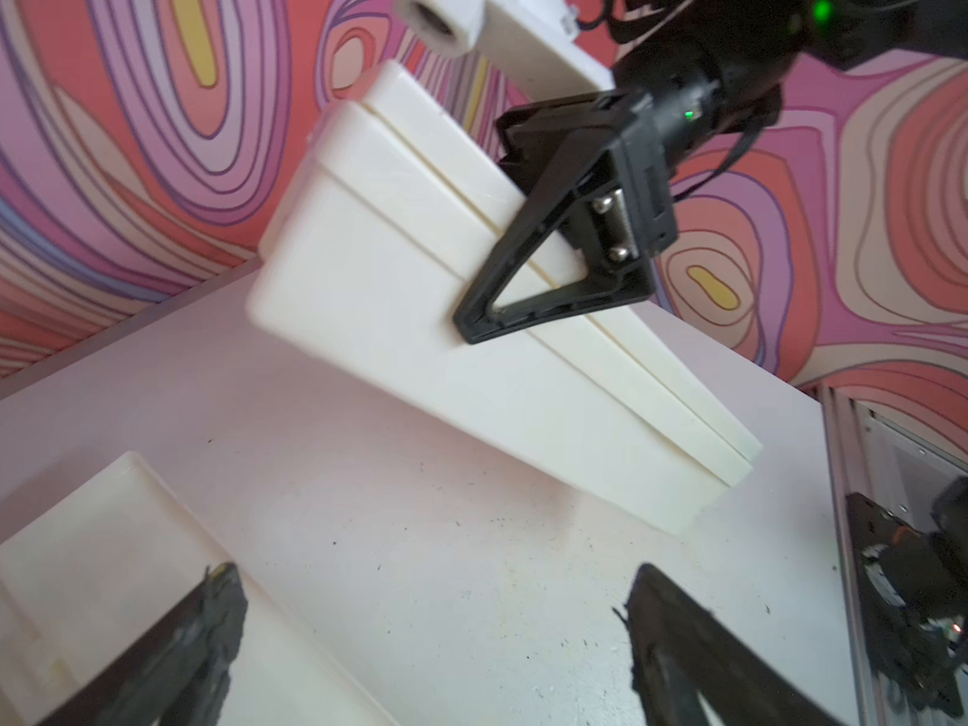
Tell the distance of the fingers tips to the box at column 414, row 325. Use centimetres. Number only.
9.4
